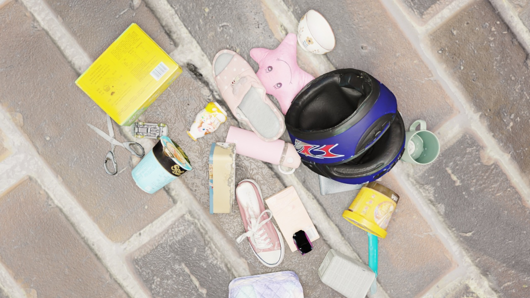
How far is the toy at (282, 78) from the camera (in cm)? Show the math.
Endpoints: (255, 47), (284, 115)
True size ≈ 18.7 cm
Apparent size = √((284 - 255)² + (115 - 47)²) = 74 px
Focal length ≈ 380 px
Distance from the camera = focal length · true size / apparent size = 380 · 18.7 / 74 = 96.0 cm
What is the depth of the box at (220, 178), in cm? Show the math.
Endpoints: (222, 142), (220, 213)
True size ≈ 17.6 cm
Apparent size = √((222 - 220)² + (213 - 142)²) = 71 px
Distance from the camera = focal length · true size / apparent size = 380 · 17.6 / 71 = 94.2 cm
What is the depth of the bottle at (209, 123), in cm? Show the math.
Endpoints: (190, 137), (221, 107)
True size ≈ 11.0 cm
Apparent size = √((221 - 190)² + (137 - 107)²) = 43 px
Distance from the camera = focal length · true size / apparent size = 380 · 11.0 / 43 = 97.2 cm
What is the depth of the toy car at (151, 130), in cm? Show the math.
Endpoints: (131, 129), (167, 131)
True size ≈ 9.4 cm
Apparent size = √((167 - 131)² + (131 - 129)²) = 36 px
Distance from the camera = focal length · true size / apparent size = 380 · 9.4 / 36 = 99.2 cm
